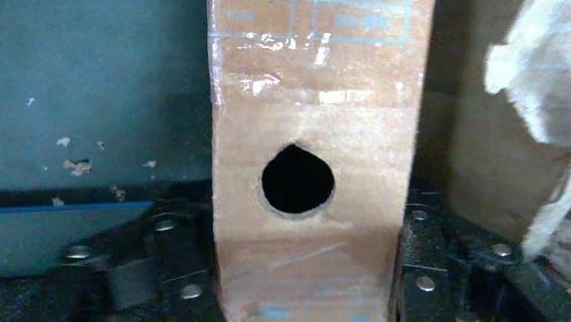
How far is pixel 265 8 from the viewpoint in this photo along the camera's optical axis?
0.309ft

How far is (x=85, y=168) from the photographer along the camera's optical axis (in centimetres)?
22.7

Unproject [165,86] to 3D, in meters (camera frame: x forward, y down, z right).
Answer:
(0.222, -0.038, -0.061)

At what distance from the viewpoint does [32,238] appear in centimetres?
21.7

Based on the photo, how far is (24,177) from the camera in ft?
0.730

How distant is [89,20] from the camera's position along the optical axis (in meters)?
0.205

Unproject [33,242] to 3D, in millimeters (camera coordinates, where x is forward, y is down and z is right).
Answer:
(218, 41, -126)

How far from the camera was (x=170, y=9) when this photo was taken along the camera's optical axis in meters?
0.211

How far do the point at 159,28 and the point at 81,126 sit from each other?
2.51 inches

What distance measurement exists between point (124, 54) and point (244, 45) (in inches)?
5.47

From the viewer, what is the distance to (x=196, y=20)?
0.705 ft

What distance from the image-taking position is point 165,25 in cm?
21.3

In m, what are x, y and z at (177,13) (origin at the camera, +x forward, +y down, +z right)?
(0.212, -0.072, -0.053)

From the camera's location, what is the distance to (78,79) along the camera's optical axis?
21.3 centimetres
